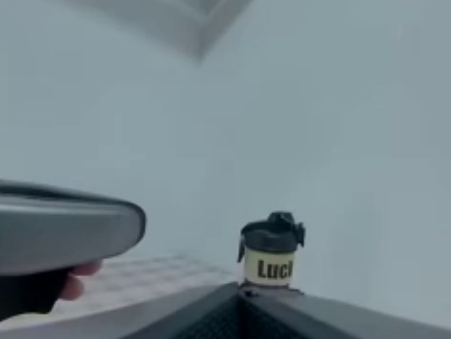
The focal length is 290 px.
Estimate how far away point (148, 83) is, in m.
0.900
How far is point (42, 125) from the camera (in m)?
0.660
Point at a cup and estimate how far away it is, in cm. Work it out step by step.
Pixel: (272, 251)
Endpoints: (239, 249), (297, 249)
Size in pixels = 297 - 239 = 58 px
Physical size: about 9.0 cm
Distance from the camera = focal length * physical size / size in pixels = 290 * 9.0 / 58 = 45.0 cm
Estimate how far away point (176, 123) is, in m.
0.973
